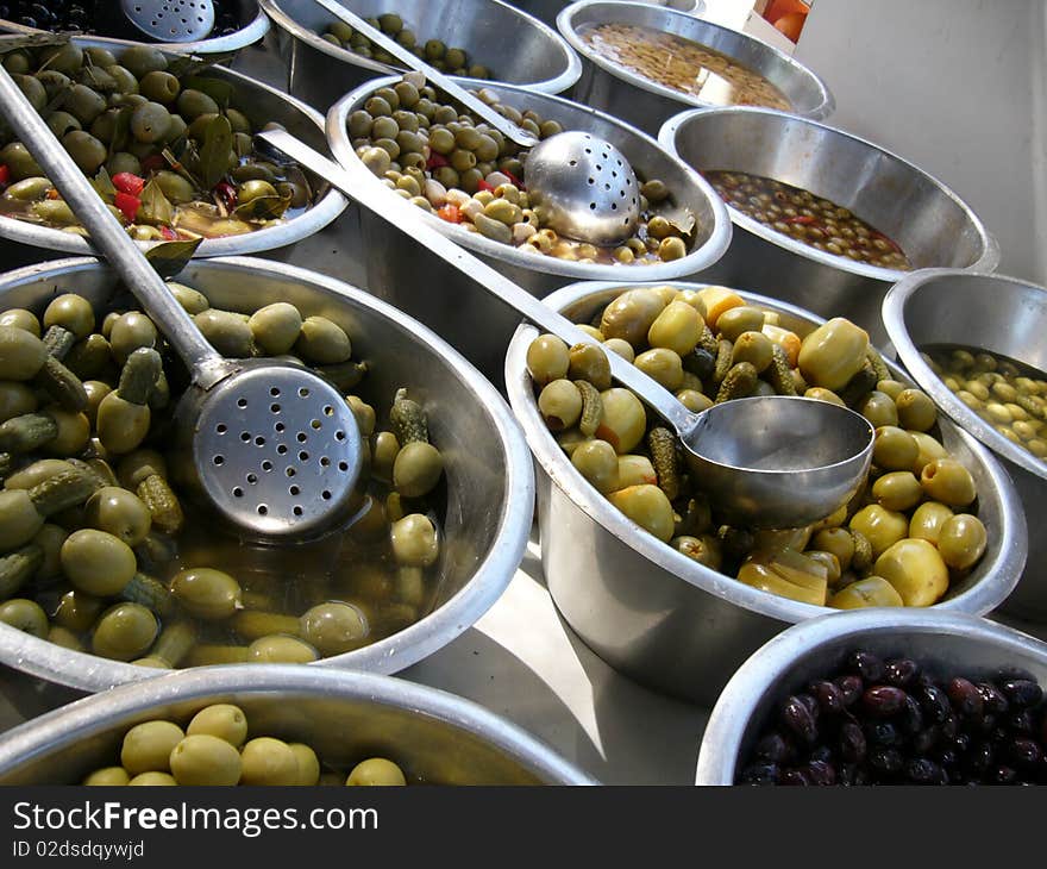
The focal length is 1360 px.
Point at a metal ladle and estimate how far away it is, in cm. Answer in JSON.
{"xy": [718, 441], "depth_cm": 66.5}
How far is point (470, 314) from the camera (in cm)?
74.4
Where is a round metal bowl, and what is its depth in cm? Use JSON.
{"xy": [677, 589], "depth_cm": 56.9}
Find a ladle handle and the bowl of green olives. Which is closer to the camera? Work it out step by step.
Ladle handle: at (476, 269), depth ≈ 71.9 cm
Bowl of green olives: at (677, 532), depth ≈ 63.1 cm
Compare the depths: 63.1 < 71.9
Answer: bowl of green olives
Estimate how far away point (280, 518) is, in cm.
59.1
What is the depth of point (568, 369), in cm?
65.6
